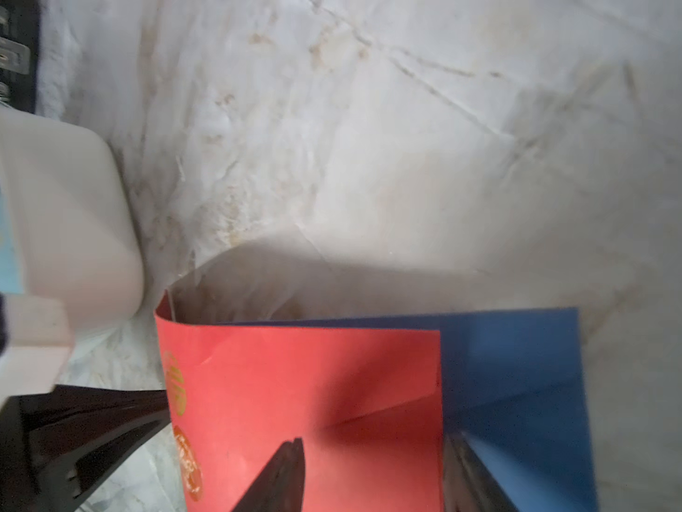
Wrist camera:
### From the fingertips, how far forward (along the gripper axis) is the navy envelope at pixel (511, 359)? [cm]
1.0 centimeters

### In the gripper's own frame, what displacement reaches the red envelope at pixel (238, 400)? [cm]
left: 6.1 centimeters, down: 2.1 centimeters and forward: 3.9 centimeters

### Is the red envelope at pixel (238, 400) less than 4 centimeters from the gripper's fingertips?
nope

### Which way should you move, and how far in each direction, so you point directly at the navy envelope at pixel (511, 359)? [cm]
right: 4.0 centimeters and up: 2.6 centimeters

